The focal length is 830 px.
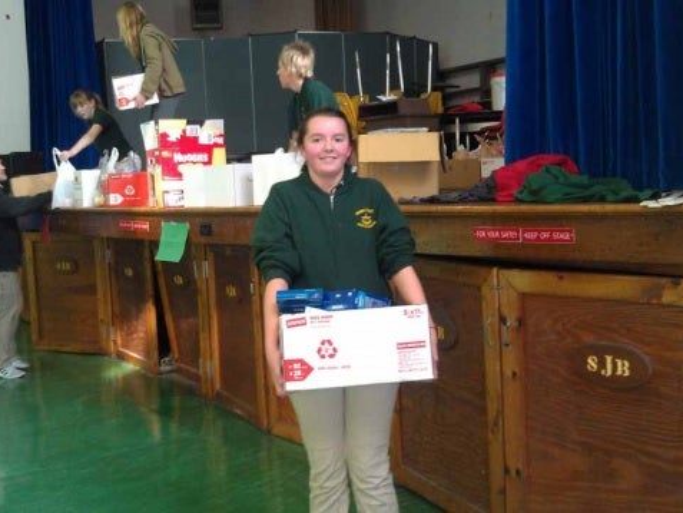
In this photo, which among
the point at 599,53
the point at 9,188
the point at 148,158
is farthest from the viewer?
the point at 9,188

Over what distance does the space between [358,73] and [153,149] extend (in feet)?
16.2

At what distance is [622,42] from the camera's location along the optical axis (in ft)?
8.45

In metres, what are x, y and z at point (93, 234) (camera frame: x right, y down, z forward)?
(-1.40, -0.13, 4.68)

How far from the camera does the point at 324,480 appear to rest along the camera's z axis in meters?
2.03

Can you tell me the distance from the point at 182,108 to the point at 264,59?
1017 mm

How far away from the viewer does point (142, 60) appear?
4.69 meters

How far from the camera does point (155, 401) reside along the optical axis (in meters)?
4.13

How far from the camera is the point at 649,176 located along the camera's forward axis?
102 inches

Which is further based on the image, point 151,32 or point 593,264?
point 151,32

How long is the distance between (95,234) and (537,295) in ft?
10.3

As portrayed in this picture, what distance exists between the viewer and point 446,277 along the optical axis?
2.46m

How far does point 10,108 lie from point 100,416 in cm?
420

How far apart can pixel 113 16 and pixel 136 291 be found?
22.5ft

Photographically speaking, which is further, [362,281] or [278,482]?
[278,482]

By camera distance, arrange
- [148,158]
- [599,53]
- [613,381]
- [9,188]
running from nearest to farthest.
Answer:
[613,381] → [599,53] → [148,158] → [9,188]

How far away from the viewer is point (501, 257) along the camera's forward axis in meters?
2.24

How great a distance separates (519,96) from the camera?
2.93 metres

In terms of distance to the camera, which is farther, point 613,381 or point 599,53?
point 599,53

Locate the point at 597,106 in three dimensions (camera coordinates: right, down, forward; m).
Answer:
(0.83, -0.48, 2.69)

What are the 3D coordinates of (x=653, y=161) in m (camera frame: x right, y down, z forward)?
(0.96, -0.29, 2.57)

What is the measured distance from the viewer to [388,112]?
4150 mm

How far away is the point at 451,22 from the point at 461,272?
25.2 ft
